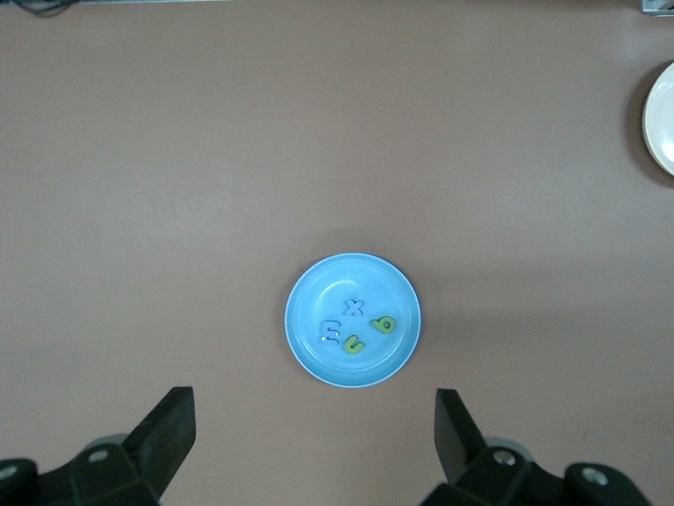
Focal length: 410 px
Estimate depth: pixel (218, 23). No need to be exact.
about 60 cm

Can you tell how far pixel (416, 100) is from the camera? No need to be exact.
about 62 cm

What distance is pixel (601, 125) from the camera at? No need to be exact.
about 62 cm

